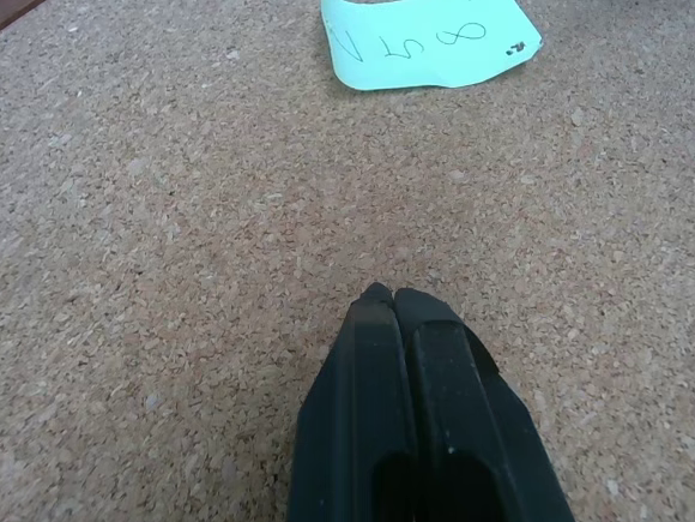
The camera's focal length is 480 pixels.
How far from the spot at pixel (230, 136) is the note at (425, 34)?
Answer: 7.9 centimetres.
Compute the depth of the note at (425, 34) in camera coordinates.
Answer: 16.1 centimetres.
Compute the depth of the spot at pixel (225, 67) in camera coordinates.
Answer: 15.1 centimetres.
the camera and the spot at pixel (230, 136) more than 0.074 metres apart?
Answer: Yes.
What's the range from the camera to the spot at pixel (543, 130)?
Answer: 13.7 centimetres.
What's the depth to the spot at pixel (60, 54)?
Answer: 15.4 centimetres.
